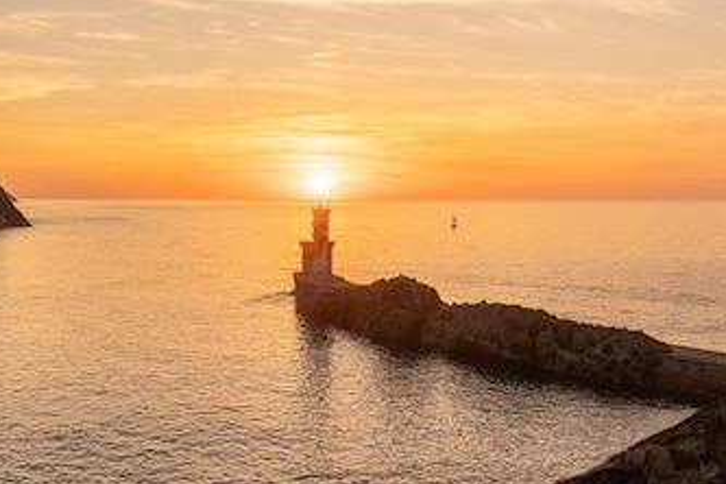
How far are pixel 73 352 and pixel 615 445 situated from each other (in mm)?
47068

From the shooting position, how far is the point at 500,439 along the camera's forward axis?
52.1 m

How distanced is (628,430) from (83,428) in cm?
3413

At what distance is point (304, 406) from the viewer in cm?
5922

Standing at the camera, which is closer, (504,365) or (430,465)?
(430,465)

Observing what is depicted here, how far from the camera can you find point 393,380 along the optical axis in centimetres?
7024

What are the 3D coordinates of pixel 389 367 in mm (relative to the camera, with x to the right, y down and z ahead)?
(2280, 11240, 76027)

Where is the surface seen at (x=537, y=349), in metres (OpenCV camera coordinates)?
(15.25, 9.64, 76.39)

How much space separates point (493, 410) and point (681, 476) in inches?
1776

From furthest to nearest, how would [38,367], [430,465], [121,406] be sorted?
[38,367], [121,406], [430,465]

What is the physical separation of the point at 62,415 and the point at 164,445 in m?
9.67

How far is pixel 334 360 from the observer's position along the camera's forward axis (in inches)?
3091

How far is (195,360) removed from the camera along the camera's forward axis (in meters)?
73.9

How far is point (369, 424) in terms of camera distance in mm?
54859

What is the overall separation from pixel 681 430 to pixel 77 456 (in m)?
35.9

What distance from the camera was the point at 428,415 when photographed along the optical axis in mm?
57463

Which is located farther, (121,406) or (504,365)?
(504,365)

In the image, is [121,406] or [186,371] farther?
[186,371]

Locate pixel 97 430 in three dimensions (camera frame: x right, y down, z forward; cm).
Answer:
(-1565, 1112, 4886)

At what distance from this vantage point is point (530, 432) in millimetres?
54031

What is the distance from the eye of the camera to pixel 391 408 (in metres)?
59.8

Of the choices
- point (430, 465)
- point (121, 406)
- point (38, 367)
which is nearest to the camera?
point (430, 465)

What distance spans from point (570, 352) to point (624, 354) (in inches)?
183
